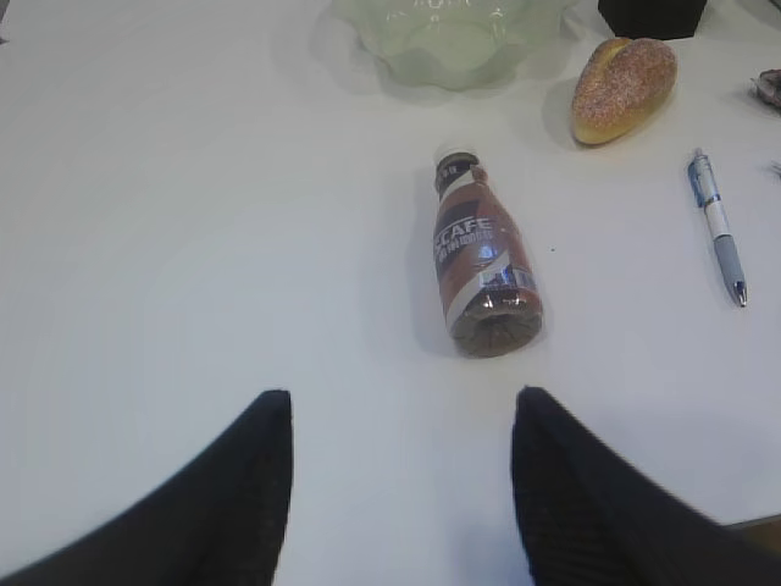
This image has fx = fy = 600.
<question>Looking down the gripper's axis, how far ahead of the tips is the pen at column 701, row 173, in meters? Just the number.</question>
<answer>0.352</answer>
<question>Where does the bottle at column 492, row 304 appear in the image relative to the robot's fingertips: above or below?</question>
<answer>Above.</answer>
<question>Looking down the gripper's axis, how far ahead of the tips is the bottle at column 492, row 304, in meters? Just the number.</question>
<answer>0.207</answer>
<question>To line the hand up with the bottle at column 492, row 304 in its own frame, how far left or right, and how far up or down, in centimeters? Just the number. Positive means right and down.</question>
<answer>[5.3, 6.4]</answer>
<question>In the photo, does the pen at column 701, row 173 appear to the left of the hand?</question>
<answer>No.</answer>
